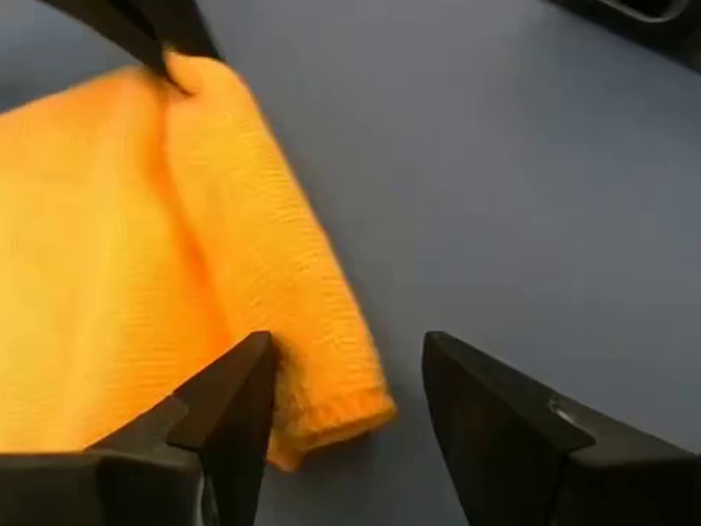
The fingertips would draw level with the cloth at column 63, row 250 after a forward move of 5.1 centimetres.
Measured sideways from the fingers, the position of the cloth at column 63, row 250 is 8.7 centimetres left.
